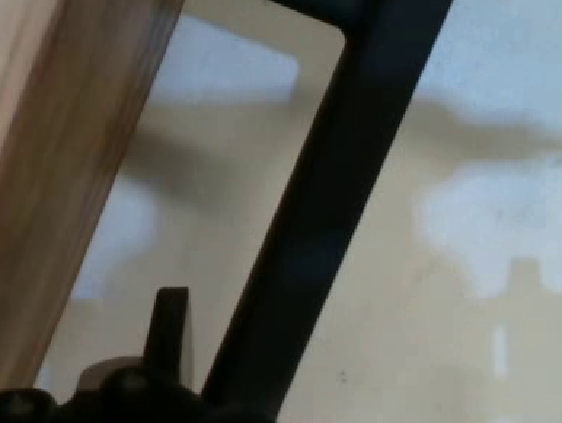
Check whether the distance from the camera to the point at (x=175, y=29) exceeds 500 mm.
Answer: nope
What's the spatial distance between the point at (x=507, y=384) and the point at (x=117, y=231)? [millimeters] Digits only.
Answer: 112
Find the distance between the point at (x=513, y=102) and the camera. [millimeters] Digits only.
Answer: 235
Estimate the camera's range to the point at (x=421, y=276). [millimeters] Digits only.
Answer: 240
